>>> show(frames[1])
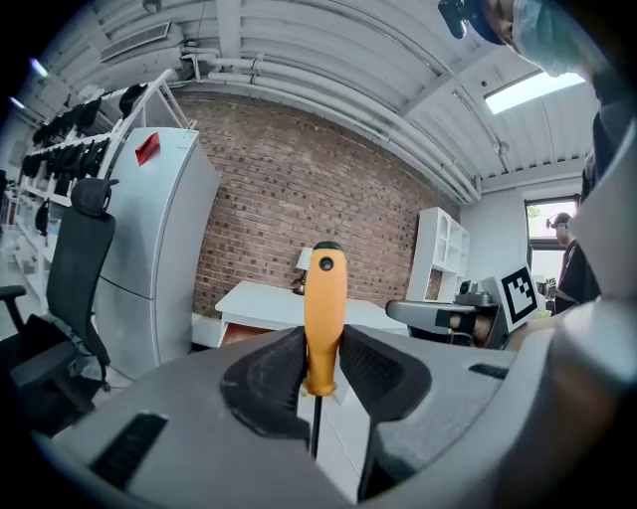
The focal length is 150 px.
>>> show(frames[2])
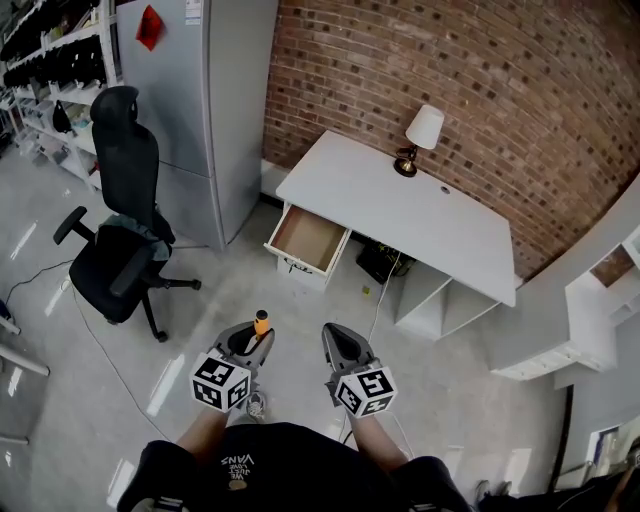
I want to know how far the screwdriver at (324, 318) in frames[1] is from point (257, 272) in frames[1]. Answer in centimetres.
Around 123cm.
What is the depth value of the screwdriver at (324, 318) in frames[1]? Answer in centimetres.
Around 8cm.
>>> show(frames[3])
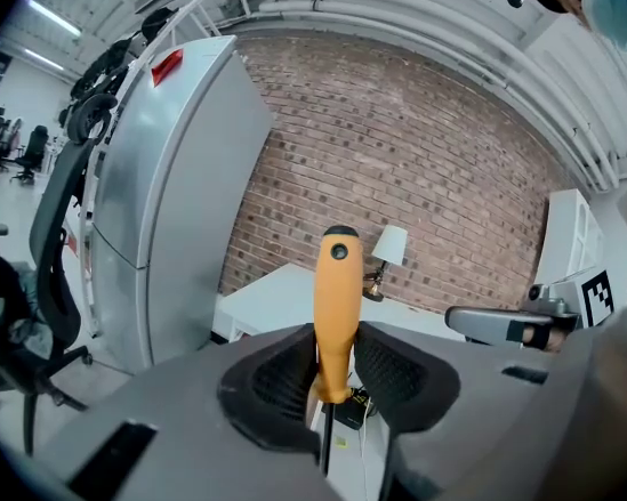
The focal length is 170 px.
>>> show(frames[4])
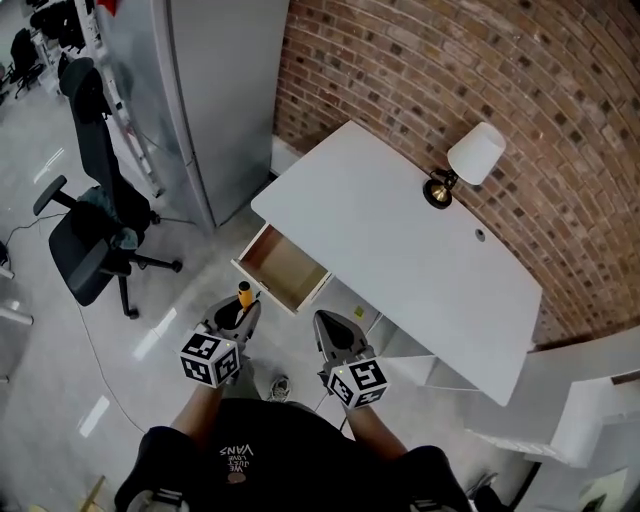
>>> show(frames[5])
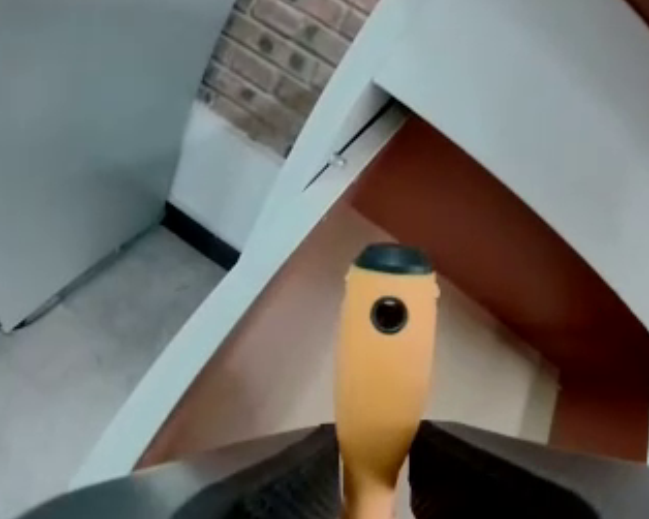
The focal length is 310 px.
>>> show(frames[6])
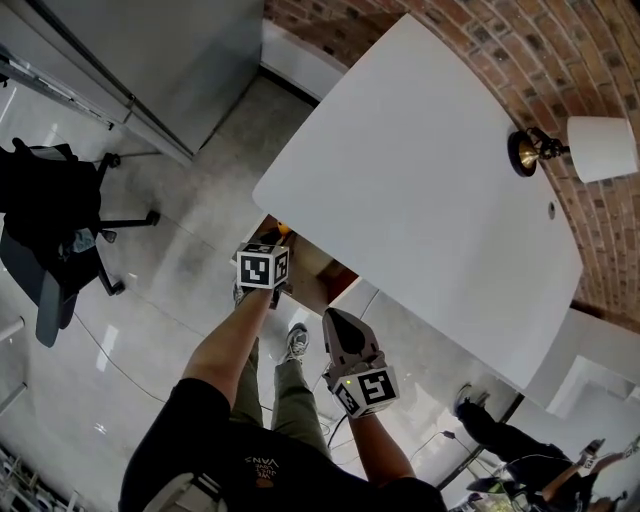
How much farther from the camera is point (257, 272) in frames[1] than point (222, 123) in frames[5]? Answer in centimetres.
48cm.
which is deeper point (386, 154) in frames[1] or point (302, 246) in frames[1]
Point (386, 154) in frames[1].
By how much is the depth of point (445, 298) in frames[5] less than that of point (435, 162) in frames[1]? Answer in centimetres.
122cm.
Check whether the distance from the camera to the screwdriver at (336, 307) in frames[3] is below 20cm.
Yes.
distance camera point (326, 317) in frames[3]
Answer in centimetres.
Around 9cm.
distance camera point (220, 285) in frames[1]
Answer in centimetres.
Around 110cm.
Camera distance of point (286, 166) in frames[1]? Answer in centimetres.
Around 124cm.
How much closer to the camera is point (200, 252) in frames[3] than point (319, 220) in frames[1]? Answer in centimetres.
59cm.
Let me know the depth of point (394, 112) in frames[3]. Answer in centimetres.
Around 81cm.
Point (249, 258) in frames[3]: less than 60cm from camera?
No.
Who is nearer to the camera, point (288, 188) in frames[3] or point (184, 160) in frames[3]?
Point (184, 160) in frames[3].
